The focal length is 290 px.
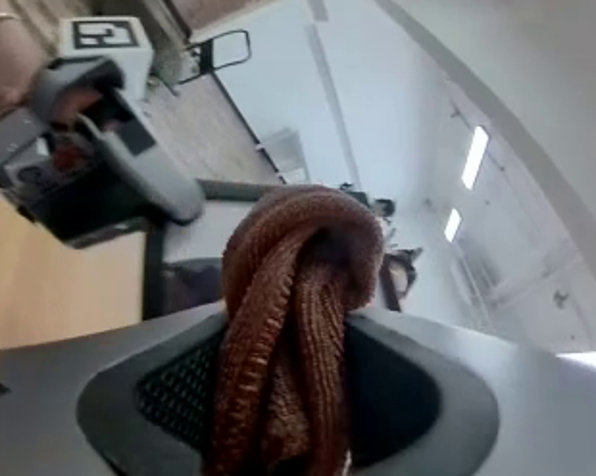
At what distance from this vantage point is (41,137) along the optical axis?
0.453ft

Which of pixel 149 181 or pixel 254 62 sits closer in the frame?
pixel 149 181

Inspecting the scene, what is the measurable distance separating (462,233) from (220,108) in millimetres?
5256

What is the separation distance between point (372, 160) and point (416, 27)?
141.66 inches

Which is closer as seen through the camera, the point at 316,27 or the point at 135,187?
the point at 135,187

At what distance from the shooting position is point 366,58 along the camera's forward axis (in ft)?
11.268

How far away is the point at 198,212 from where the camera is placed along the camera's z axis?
178 millimetres

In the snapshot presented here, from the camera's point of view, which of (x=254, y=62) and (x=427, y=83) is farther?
(x=427, y=83)

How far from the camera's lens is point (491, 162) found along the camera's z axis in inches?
146.79

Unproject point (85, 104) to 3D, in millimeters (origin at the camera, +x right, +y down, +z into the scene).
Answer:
(-139, -79, 149)

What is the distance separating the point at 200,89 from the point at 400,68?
9.381 ft

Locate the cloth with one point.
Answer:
(283, 377)

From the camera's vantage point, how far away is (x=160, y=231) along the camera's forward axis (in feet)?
0.572

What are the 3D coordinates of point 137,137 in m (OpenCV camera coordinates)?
(-0.099, -0.058, 0.156)

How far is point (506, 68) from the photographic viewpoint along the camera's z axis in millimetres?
1347

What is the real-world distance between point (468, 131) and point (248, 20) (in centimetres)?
341.5

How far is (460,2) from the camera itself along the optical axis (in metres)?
1.702

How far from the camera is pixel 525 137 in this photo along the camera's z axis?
1216mm
